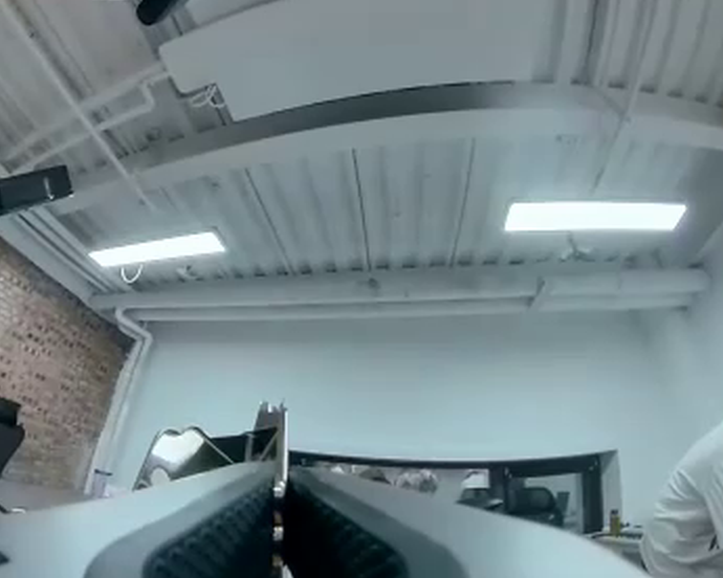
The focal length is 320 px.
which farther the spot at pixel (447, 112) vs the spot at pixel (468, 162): The spot at pixel (468, 162).
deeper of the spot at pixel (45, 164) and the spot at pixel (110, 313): The spot at pixel (110, 313).
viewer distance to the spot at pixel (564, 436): 2.32 m.
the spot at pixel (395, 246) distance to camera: 2.66 m.
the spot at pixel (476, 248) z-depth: 2.66 m.
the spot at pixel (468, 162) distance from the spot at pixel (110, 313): 3.37 m.
